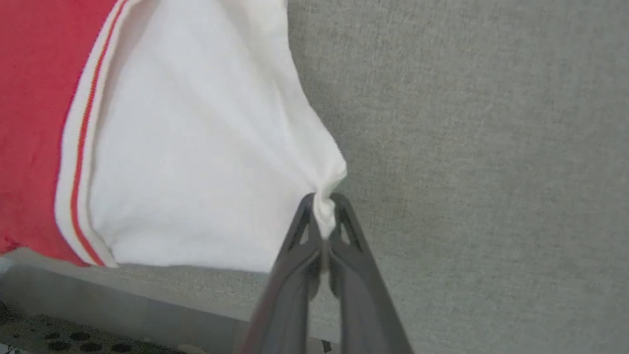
| depth reading for point x=402, y=197 | 0.151m |
| more remote of point x=141, y=40 and point x=115, y=345 | Point x=115, y=345 |
| farther object (point x=253, y=154 | point x=552, y=250) | Point x=552, y=250 |
